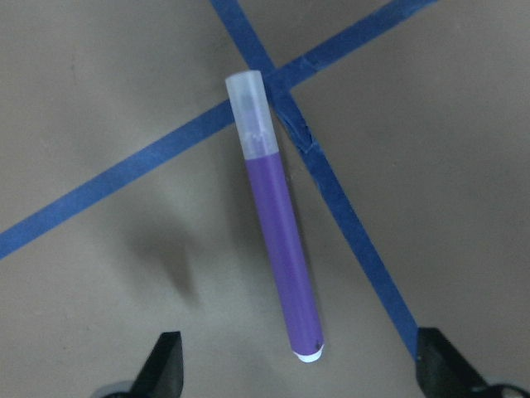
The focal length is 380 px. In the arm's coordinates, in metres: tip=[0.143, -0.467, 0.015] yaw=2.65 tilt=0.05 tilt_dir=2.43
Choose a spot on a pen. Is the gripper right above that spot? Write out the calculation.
Pen: at (245, 87)
Going straight down, the gripper lands at: (293, 322)
Gap right in the image: about -0.018 m
Gap up in the image: about 0.104 m
Image right, in the arm's axes = (cos(yaw), sin(yaw)) = (cos(2.65), sin(2.65)) = (-0.882, 0.472)
Image up, in the arm's axes = (-sin(yaw), cos(yaw)) = (-0.472, -0.882)
Move = gap right * image right + gap up * image up = -0.018 * (-0.882, 0.472) + 0.104 * (-0.472, -0.882) = (-0.033, -0.100) m
New position = tip + move = (0.143, -0.467) + (-0.033, -0.100) = (0.110, -0.567) m
Length of the move = sqrt((-0.033)^2 + (-0.100)^2) = 0.105 m
Lined up (within 0.02 m)? 0.105 >= 0.02, so no
